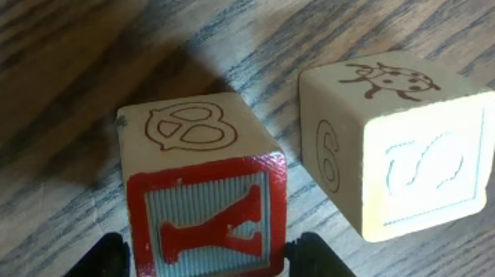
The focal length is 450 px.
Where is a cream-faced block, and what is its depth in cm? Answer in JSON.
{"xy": [400, 119], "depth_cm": 8.4}
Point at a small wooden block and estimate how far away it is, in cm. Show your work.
Location: (204, 160)
Edges: (128, 205), (284, 183)
Size in pixels = sqrt((284 - 128)^2 + (205 - 183)^2) = 158 px
Actual size: about 2.9 cm
Depth = focal length * actual size / size in pixels = 450 * 2.9 / 158 = 8.3 cm
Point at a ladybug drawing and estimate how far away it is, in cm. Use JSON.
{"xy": [388, 77], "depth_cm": 9.7}
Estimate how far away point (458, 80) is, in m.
0.091
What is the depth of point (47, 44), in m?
0.095
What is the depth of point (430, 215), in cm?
9.4
